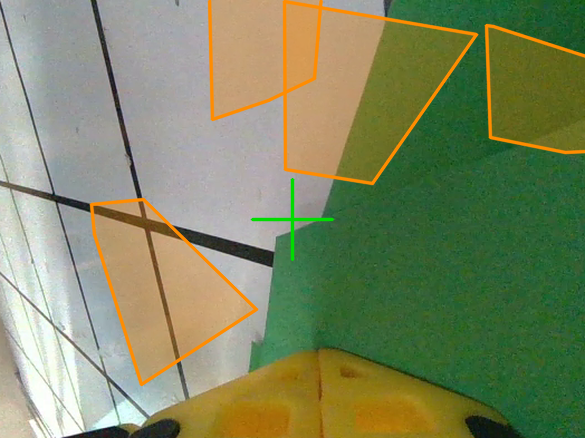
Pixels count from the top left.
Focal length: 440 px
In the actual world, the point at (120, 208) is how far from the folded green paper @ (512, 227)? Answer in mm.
134 millimetres
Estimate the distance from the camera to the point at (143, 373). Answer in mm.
193 millimetres
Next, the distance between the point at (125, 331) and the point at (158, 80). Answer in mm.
124 millimetres
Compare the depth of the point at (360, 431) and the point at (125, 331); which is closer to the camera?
the point at (360, 431)
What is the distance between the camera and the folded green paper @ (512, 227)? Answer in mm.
53 millimetres
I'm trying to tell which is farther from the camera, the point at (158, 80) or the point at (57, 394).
the point at (57, 394)
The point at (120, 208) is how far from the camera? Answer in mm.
155 millimetres
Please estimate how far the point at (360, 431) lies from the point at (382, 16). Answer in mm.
58 millimetres
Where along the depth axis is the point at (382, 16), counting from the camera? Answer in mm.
61 millimetres
